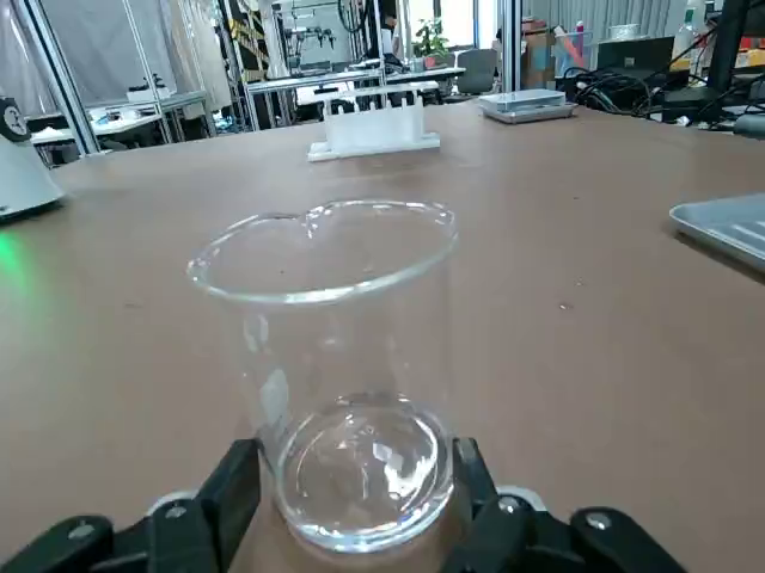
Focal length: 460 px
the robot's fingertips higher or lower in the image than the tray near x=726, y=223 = lower
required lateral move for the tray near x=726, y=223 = right
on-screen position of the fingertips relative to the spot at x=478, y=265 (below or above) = below
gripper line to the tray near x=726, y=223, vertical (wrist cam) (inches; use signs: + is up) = 3.2
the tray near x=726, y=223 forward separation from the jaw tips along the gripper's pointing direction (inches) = 7.7
